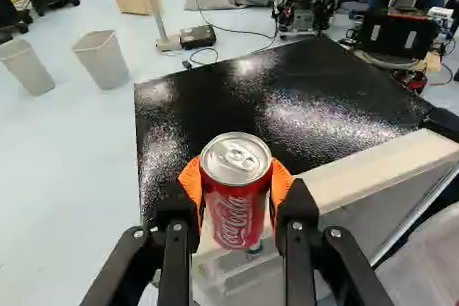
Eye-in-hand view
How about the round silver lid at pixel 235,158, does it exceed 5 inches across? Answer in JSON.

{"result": false}

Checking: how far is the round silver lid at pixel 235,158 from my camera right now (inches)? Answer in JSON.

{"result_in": 7}

